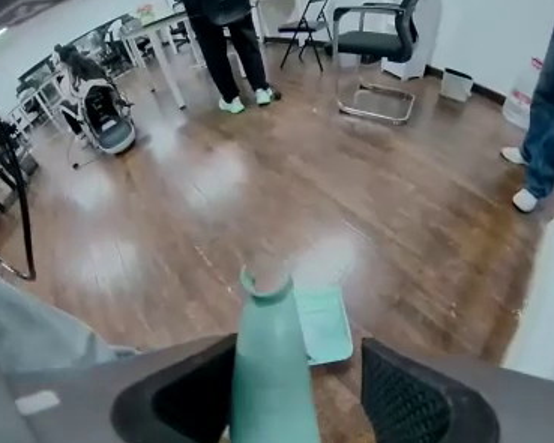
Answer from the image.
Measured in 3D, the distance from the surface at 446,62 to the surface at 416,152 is 125.4 cm.
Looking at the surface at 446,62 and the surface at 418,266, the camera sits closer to the surface at 418,266.
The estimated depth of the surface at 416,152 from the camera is 96.5 cm.
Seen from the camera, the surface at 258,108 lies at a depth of 145.4 cm.
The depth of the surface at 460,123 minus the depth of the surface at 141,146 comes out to -41.4 cm.
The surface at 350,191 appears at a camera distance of 89.0 cm.
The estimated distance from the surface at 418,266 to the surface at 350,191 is 39.9 cm.
